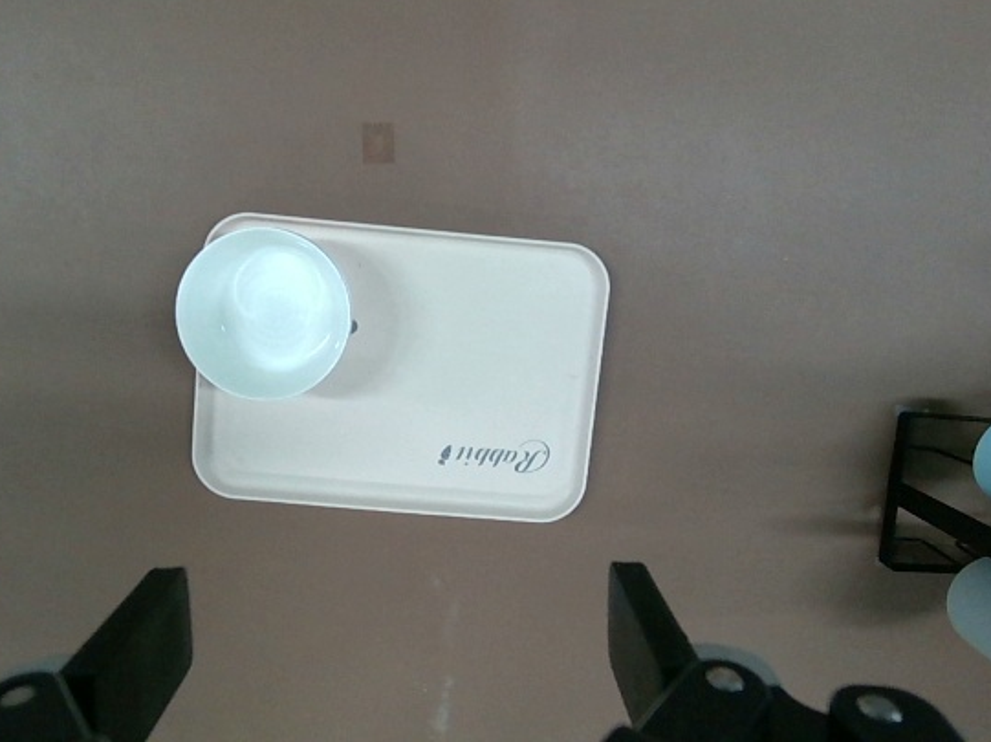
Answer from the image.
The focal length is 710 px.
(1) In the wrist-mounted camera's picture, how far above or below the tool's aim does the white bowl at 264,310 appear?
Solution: 3.0 centimeters up.
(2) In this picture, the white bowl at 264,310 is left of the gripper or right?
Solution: Confirmed: left.
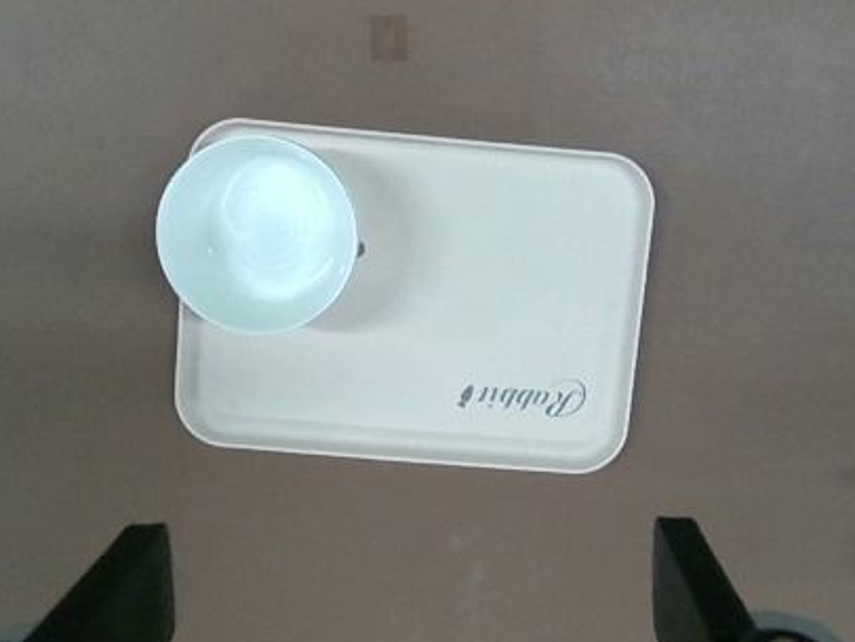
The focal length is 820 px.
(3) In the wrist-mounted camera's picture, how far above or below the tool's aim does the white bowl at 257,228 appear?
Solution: 3.0 centimeters up.
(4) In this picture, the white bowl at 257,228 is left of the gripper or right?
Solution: Confirmed: left.
